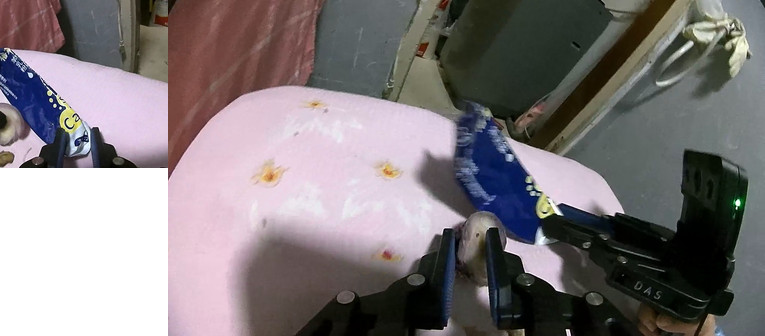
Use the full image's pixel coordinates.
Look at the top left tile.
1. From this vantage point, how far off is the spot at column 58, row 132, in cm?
10.7 centimetres.
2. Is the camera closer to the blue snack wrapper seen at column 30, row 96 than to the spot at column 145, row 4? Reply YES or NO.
YES.
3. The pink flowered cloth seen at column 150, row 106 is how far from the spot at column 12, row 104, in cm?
13.3 centimetres.
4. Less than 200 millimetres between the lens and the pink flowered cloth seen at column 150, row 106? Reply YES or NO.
YES.
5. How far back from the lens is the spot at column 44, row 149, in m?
0.088 metres.
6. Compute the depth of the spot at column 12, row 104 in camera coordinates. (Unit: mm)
138 millimetres.
